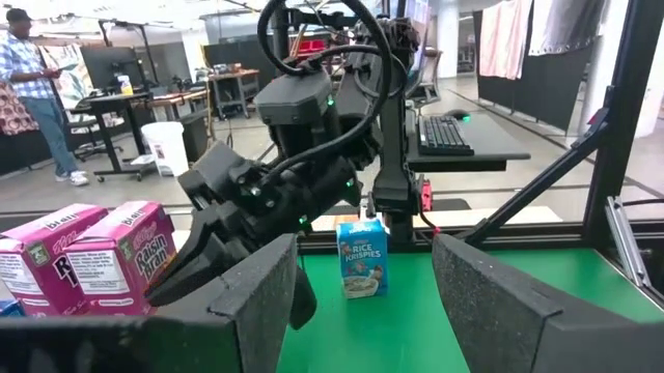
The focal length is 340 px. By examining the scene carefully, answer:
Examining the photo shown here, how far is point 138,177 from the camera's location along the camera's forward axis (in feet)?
12.621

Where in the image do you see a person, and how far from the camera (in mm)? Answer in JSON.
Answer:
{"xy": [31, 73], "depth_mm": 3350}

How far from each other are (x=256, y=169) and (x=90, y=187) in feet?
14.347

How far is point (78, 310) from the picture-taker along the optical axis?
0.283 meters

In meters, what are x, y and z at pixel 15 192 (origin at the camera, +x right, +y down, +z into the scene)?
(-3.587, 0.029, 3.728)

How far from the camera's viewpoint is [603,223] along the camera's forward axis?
59.2cm

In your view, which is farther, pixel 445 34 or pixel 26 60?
pixel 445 34

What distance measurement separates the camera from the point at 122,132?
446.7cm

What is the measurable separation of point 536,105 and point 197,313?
17.424ft

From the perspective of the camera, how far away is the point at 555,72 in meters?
3.995

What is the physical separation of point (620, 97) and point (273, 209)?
57.6cm

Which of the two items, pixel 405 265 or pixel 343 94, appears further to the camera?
pixel 405 265

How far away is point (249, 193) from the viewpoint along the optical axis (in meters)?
0.254

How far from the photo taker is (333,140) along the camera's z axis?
291 mm

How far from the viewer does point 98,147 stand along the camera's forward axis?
14.718 feet

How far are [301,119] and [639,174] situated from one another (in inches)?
147.63

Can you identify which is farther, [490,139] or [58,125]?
[58,125]

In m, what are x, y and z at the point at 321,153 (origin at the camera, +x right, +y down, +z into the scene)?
(-0.012, -0.031, 0.287)
